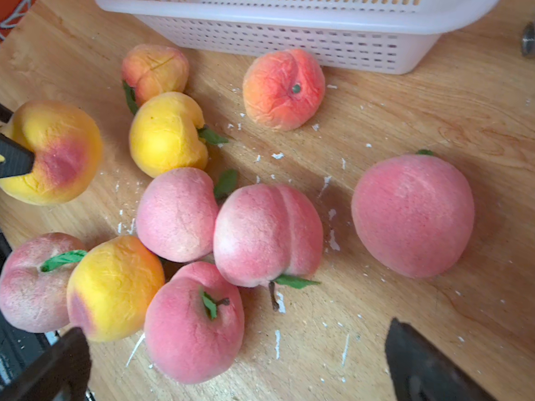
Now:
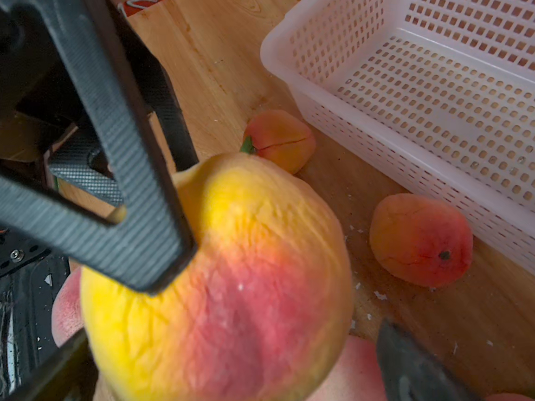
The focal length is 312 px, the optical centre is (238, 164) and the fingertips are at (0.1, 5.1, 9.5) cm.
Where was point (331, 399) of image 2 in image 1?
[222, 236]
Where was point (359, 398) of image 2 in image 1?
[238, 224]
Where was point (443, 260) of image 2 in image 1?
[297, 93]
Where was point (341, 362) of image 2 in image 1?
[224, 208]
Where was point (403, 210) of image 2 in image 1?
[253, 70]
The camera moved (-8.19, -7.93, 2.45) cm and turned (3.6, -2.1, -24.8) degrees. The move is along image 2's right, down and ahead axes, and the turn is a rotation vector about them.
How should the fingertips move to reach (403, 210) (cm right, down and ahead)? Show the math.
Match in image 1: (253, 70)
Lens distortion: small
Without the rotation = (253, 70) rotated by (-3.6, 2.1, 24.8) degrees = (297, 107)
Disparity in x = 297 - 403 = -106 px
Pixels from centre = 297 - 238 = 59 px
Depth = (focal length × move right - pixels from centre × move ahead) / disparity = (312 × (-8.19) - 59 × 2.45) / (-106) = (-2555.28 - 144.55) / (-106) = -2699.83 / (-106) = 25.5 cm
Right of the camera ≈ 13.5 cm
Down from the camera ≈ 3.5 cm
Offset = (right, down, depth) - fingertips = (13.5, 3.5, 25.5) - (0.1, 5.1, 9.5) = (13.4, -1.6, 16.0) cm
Is that point where the fingertips would close? no
